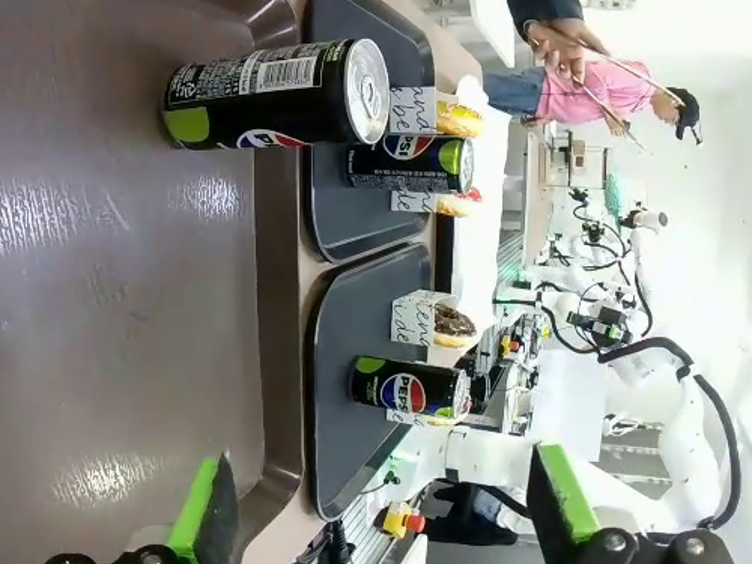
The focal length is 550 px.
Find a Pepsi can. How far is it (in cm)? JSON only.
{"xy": [405, 387], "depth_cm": 53.1}
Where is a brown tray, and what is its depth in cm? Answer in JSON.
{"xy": [90, 283], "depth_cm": 25.2}
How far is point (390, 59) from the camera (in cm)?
56.7
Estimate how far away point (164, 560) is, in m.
0.09
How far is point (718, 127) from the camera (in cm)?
369.1
